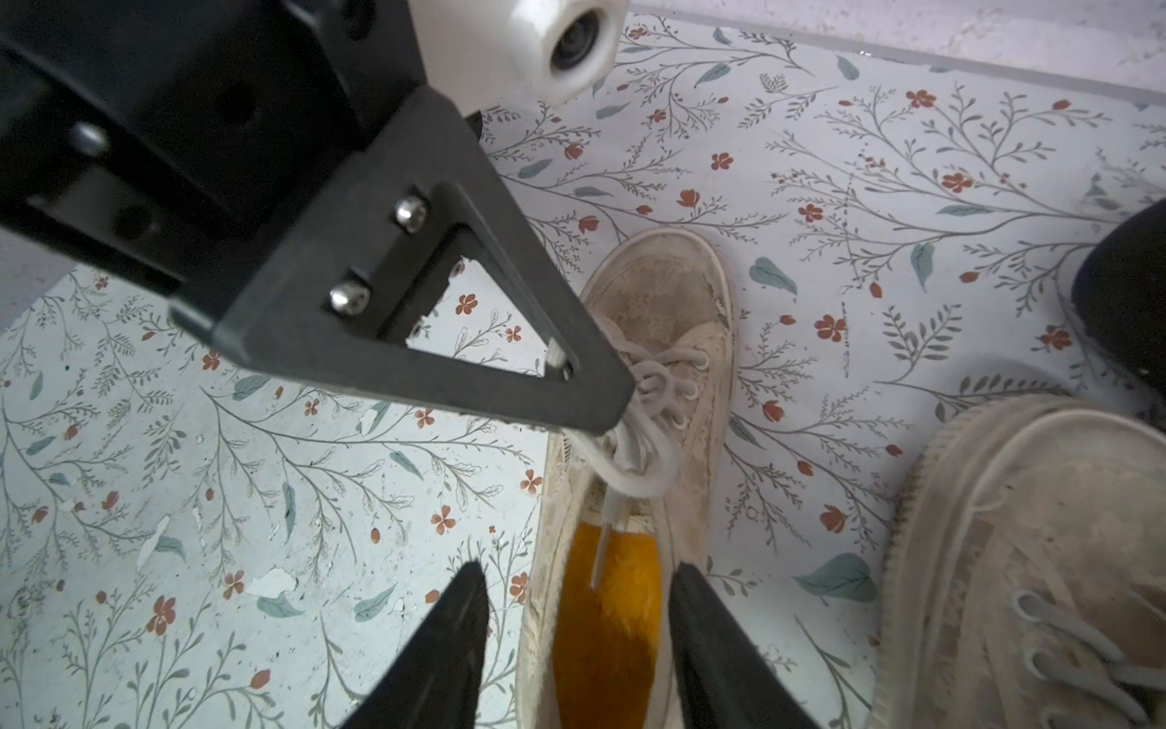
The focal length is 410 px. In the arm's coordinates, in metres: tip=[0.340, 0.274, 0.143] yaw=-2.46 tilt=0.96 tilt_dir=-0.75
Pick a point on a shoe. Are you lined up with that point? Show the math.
Shoe: at (668, 297)
Going straight down, the gripper lands at: (628, 589)
Gap right in the picture ≈ 0.031 m
Gap up in the picture ≈ 0.124 m
Picture right, in the arm's axes = (cos(yaw), sin(yaw)) = (cos(-2.46), sin(-2.46)) = (-0.777, -0.630)
Picture up, in the arm's axes = (-sin(yaw), cos(yaw)) = (0.630, -0.777)
Move = gap right × picture right + gap up × picture up = 0.031 × (-0.777, -0.630) + 0.124 × (0.630, -0.777) = (0.054, -0.116) m
New position = tip + move = (0.340, 0.274) + (0.054, -0.116) = (0.394, 0.158) m
Distance to move = √(0.054² + (-0.116)²) = 0.128 m
Lined up (within 0.02 m)? 0.128 ≥ 0.02, so no
